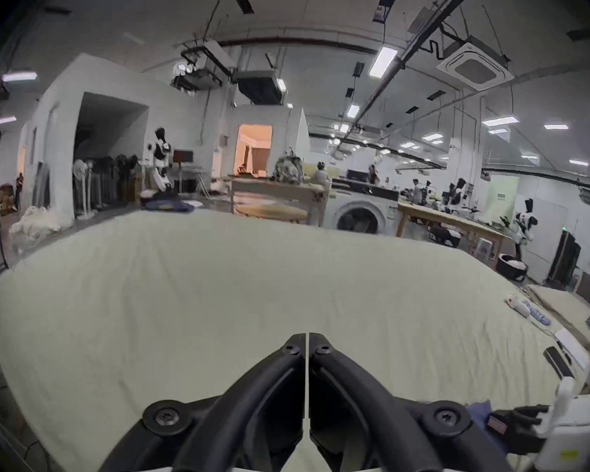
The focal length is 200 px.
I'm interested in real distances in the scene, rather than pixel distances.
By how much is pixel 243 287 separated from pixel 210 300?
3.35 inches

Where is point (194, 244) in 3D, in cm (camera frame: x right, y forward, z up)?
(-32.4, 59.3, -2.5)

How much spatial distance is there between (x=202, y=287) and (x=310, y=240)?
1.645 ft

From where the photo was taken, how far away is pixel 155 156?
2886mm

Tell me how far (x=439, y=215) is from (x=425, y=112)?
29.511 feet

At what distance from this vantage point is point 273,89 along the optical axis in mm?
4623

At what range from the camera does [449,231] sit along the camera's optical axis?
3.492 m

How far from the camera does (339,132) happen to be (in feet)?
26.492

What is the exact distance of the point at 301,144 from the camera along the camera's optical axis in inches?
274.23

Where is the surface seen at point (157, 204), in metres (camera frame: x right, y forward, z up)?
(-0.733, 0.899, 0.175)

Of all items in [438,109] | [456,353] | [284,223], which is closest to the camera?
[456,353]

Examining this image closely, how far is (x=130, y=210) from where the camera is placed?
301.7 cm

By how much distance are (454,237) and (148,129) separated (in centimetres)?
740.2

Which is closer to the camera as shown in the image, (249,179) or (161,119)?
(249,179)

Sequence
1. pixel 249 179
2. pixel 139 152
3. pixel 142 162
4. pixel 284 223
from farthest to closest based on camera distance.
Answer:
pixel 139 152, pixel 142 162, pixel 249 179, pixel 284 223

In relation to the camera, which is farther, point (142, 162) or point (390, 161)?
point (390, 161)

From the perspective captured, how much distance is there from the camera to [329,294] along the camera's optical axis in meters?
0.452

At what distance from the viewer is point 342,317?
37.7cm

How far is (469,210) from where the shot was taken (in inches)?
128.37

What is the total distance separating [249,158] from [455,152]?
7.193 metres

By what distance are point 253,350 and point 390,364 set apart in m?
0.227

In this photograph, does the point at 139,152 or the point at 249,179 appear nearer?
the point at 249,179

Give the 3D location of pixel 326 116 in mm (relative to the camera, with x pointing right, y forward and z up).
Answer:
(1358, 7930, 5395)
